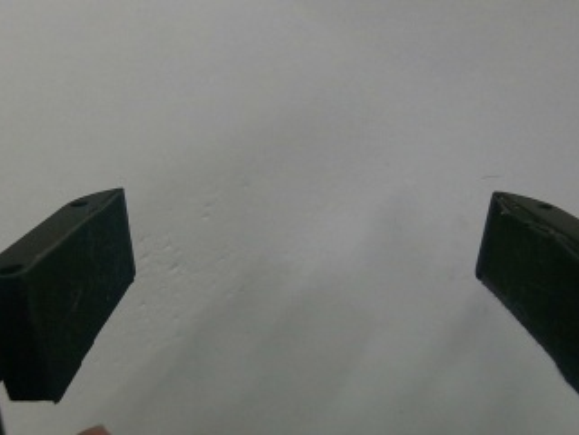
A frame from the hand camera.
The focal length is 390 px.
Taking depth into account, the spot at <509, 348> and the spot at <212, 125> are 14 cm apart.
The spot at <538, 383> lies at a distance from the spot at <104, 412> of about 13 cm.
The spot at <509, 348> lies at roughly 12 cm from the camera.
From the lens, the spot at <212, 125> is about 17 cm away.
